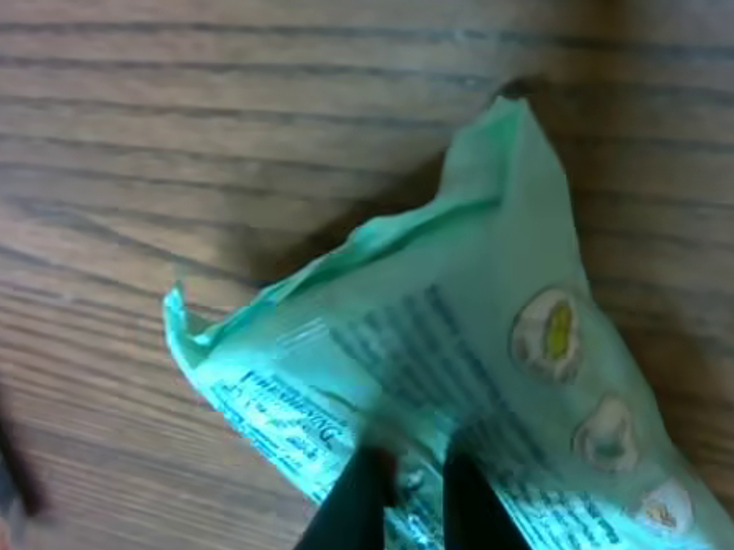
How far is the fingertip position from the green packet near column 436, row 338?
Approximately 30 millimetres.

